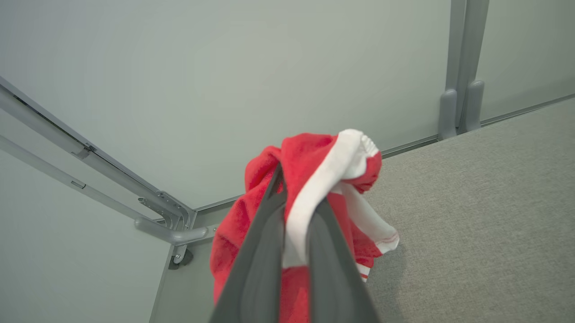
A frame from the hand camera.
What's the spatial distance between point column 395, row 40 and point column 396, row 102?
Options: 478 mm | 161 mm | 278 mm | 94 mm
161 mm
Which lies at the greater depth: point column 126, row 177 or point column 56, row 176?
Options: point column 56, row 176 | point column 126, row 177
point column 126, row 177
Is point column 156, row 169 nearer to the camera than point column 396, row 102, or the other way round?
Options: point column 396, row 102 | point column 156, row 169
point column 396, row 102
